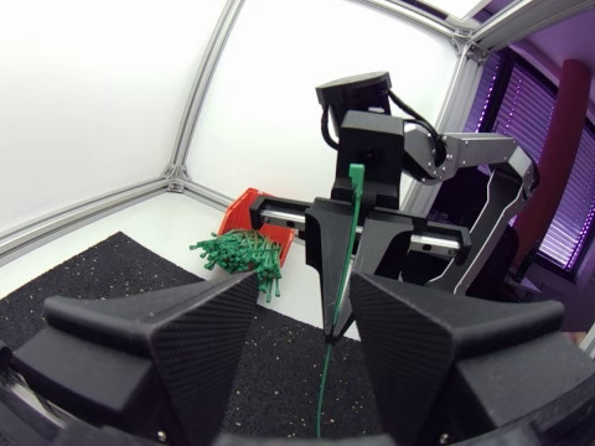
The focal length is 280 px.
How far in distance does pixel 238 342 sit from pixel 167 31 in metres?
0.710

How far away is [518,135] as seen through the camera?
2019 millimetres

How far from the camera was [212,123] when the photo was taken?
0.797m

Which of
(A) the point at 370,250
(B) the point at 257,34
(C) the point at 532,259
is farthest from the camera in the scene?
(C) the point at 532,259

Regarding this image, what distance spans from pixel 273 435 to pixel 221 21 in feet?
3.172

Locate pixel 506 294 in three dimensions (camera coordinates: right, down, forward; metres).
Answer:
(1.197, 0.439, 1.261)

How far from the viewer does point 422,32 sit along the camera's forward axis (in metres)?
0.622

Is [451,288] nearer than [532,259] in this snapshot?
Yes

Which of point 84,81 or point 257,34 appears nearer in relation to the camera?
point 84,81

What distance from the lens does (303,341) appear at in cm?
44.6

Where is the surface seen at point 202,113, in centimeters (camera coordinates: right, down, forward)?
(-29.7, -33.7, 79.1)

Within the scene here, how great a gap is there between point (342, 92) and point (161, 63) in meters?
0.588

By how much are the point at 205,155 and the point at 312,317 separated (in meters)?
0.592

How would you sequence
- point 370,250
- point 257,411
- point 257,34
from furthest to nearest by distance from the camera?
1. point 257,34
2. point 257,411
3. point 370,250

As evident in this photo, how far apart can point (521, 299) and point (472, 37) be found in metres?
1.656

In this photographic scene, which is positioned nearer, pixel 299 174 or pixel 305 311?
pixel 305 311

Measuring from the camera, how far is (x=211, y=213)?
2.594 feet

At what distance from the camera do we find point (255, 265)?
49.3cm

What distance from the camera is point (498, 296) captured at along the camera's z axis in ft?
4.194

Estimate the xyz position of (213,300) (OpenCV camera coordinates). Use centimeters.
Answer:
(-2.2, 2.1, 7.0)

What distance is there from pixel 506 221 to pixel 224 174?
0.753 meters

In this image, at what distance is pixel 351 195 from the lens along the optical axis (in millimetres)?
189

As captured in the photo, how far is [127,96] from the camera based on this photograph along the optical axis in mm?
503
